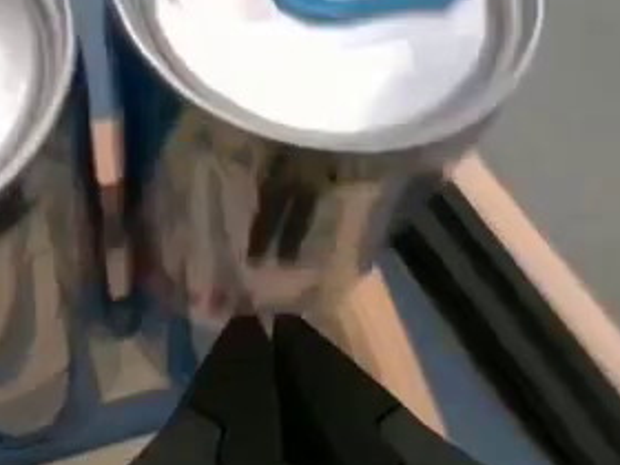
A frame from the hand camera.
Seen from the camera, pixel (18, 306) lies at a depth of 0.093 meters.
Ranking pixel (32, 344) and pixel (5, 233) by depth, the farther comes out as pixel (32, 344).
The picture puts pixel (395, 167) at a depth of 0.079 meters.
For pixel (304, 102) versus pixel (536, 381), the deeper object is pixel (536, 381).
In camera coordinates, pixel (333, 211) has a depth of 0.086 meters.
